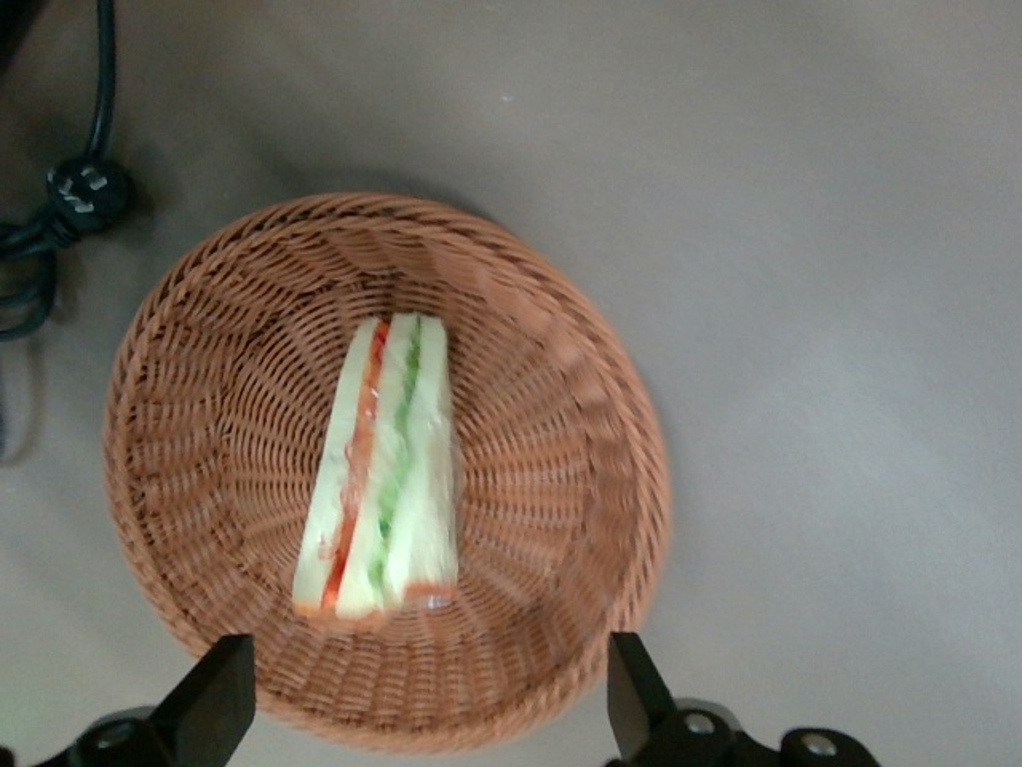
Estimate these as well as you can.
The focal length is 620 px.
The actual length of the sandwich at pixel (377, 555) is close to 14.6 cm.
The sandwich at pixel (377, 555) is approximately 5.8 cm in width.
Of the sandwich at pixel (377, 555) and the basket at pixel (232, 350), the lower depth value goes to the sandwich.
